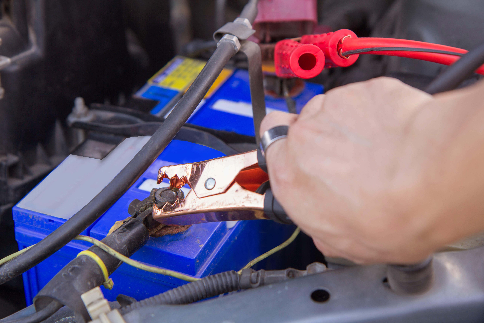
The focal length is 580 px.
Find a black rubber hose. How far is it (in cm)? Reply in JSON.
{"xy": [192, 291], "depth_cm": 34.5}
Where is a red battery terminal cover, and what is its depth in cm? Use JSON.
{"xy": [332, 47], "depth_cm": 40.4}
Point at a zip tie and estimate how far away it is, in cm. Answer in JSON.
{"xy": [101, 266], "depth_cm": 33.8}
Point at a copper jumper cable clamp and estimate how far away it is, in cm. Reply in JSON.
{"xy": [218, 192], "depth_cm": 36.3}
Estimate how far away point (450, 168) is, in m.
0.243
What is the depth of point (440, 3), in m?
0.590
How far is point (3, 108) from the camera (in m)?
0.505
